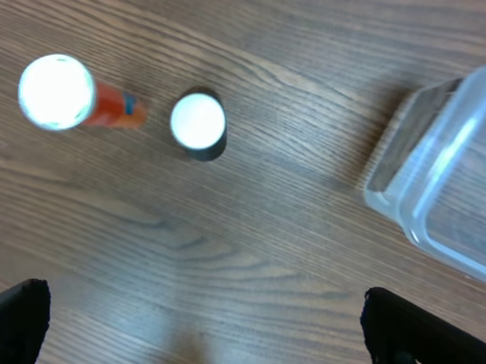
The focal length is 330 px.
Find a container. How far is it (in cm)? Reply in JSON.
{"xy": [67, 100], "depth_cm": 15.1}
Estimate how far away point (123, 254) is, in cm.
30.4
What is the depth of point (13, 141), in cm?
29.4
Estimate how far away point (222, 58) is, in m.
0.28
